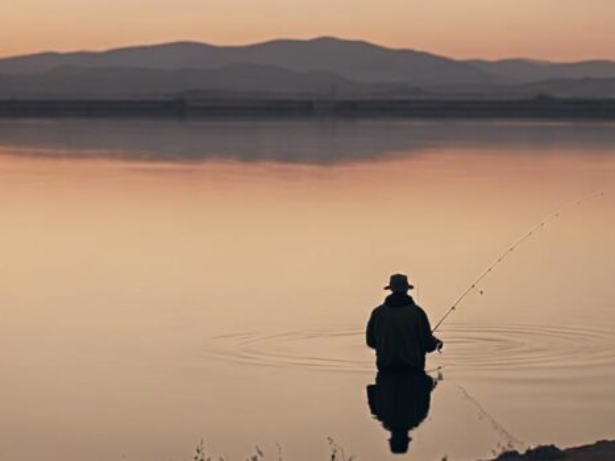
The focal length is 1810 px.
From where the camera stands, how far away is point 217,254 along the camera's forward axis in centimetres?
3093

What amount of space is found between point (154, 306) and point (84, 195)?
22.8 m

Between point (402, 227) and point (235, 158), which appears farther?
point (235, 158)

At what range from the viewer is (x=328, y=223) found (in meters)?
37.8

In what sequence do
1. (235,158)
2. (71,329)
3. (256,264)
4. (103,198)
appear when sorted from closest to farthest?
(71,329), (256,264), (103,198), (235,158)

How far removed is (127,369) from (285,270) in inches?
368

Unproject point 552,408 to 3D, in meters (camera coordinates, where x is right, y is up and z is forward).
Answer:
(2.35, -1.71, 17.32)

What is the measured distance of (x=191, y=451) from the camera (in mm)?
15572

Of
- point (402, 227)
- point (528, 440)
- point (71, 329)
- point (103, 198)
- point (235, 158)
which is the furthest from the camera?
point (235, 158)

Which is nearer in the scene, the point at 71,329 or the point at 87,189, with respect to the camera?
the point at 71,329

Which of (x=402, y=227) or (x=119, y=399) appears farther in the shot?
(x=402, y=227)

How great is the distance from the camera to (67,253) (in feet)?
102

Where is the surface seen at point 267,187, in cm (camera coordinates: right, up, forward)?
(-110, 119, 5024)

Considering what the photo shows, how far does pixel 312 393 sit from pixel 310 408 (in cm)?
80

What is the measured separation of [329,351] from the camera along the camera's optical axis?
813 inches

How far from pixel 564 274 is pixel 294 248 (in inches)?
235

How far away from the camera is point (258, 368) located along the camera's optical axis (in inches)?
771

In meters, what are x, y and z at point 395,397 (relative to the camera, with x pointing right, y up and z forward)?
(0.87, -1.63, 17.71)

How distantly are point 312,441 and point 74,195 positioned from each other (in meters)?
31.3

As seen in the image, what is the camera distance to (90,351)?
20.6 metres

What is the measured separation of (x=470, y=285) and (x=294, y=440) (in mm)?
10598

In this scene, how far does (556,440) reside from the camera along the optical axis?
52.8ft

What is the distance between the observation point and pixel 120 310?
23791mm
